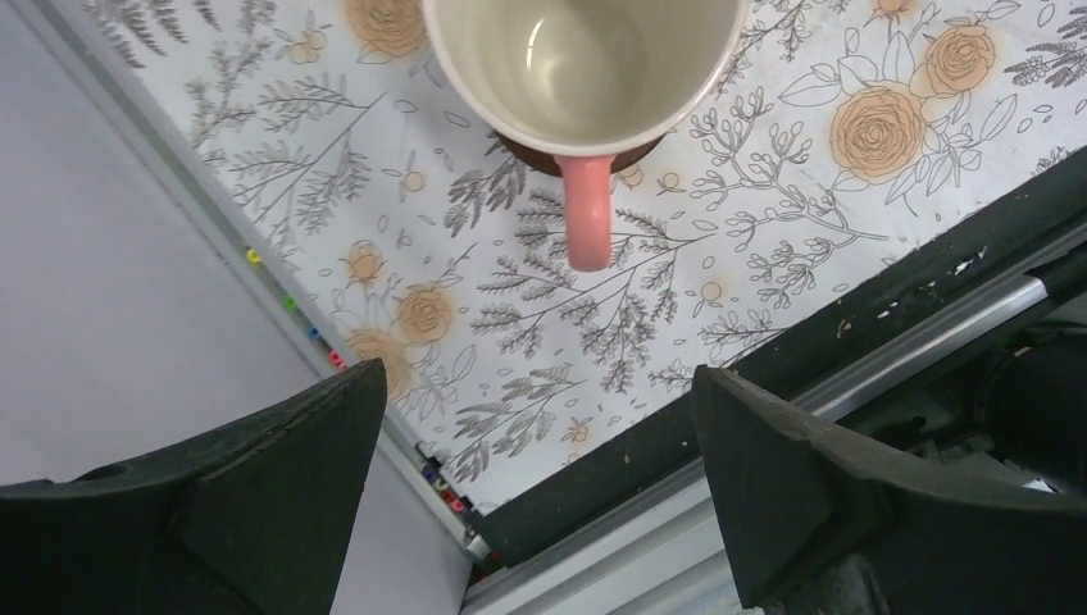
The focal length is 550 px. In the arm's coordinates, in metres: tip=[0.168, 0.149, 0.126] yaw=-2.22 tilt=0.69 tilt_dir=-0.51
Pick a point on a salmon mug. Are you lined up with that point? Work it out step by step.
Salmon mug: pixel (582, 73)
Going straight down, the gripper lands at: (569, 305)
Gap right in the picture ≈ 0.004 m
Gap up in the picture ≈ 0.105 m
Picture right, in the arm's axes = (cos(yaw), sin(yaw)) = (cos(-2.22), sin(-2.22)) = (-0.605, -0.797)
Picture up, in the arm's axes = (-sin(yaw), cos(yaw)) = (0.797, -0.605)
Move = gap right · picture right + gap up · picture up = 0.004 · (-0.605, -0.797) + 0.105 · (0.797, -0.605) = (0.081, -0.067) m
New position = tip + move = (0.168, 0.149) + (0.081, -0.067) = (0.249, 0.082) m
Distance to move = √(0.081² + (-0.067)²) = 0.105 m
Lined up (within 0.02 m)? 0.105 ≥ 0.02, so no
